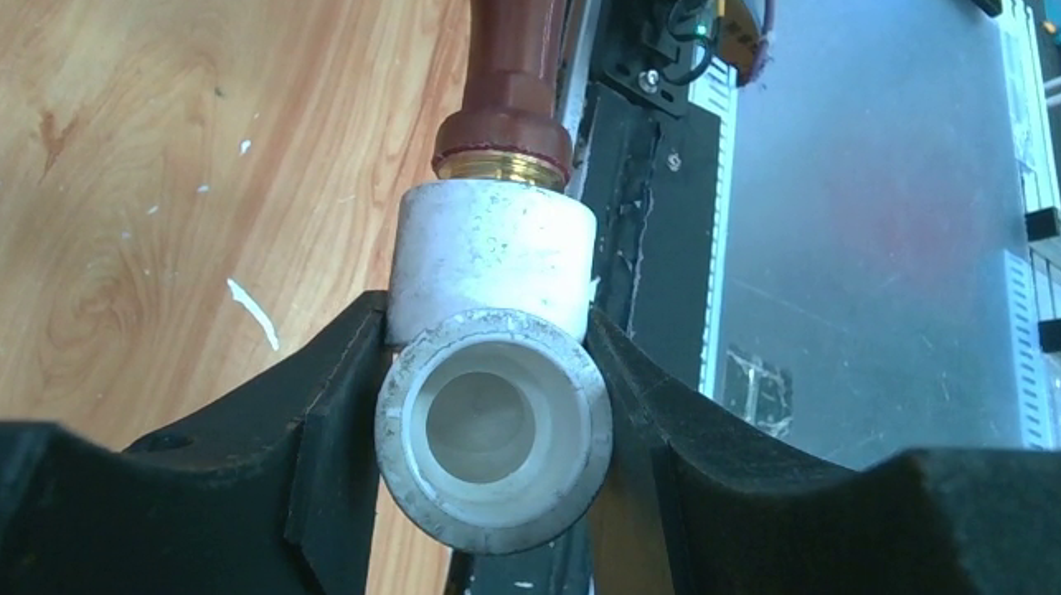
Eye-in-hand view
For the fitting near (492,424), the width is 28 mm.
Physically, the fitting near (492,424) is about 57 mm in length.
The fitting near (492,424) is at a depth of 104 mm.
